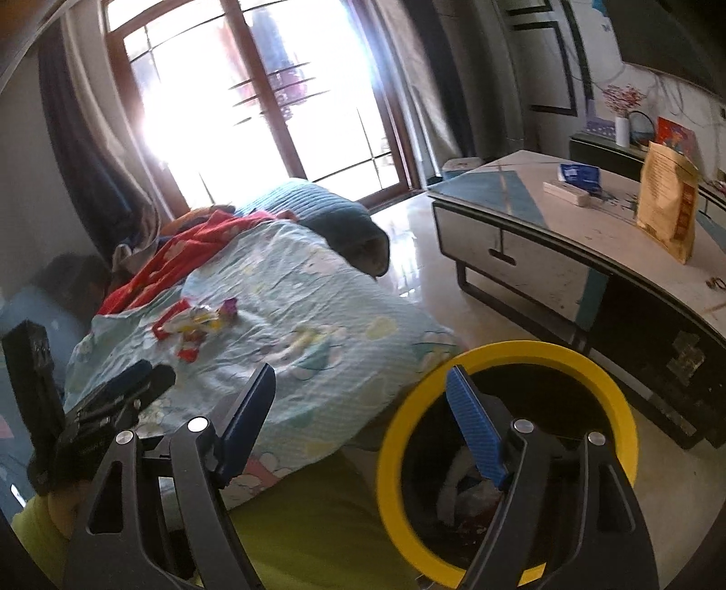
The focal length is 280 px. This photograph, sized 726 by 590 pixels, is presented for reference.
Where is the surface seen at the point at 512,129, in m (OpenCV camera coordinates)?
(1.171, -1.305, 1.630)

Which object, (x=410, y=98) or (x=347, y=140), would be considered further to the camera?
(x=347, y=140)

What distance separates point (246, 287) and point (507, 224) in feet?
2.20

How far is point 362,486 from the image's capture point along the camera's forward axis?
0.936ft

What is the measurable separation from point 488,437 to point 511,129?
235.1 cm

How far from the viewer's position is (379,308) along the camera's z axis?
1.059 feet

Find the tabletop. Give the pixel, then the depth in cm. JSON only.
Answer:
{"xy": [536, 213], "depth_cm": 62.7}

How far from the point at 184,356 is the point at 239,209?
1.25 m

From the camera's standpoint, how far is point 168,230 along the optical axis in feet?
4.25

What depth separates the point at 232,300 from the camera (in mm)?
381

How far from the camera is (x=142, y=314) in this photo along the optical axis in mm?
523

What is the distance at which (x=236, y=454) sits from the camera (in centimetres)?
7.2

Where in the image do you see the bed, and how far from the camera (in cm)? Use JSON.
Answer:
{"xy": [318, 291], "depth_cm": 38.1}

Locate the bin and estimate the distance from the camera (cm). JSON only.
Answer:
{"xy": [508, 359], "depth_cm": 28.1}

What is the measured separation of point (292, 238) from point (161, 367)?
425 millimetres

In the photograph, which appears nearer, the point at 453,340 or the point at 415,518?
the point at 415,518

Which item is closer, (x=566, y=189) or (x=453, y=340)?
(x=453, y=340)

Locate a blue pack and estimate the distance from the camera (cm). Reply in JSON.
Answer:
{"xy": [579, 175], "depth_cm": 63.5}

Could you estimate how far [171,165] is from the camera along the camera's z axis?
133.1 centimetres

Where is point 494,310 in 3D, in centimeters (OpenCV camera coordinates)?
(51.8, 4.9, 99.9)

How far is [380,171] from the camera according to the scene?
6.656ft

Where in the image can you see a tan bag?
[667,209]
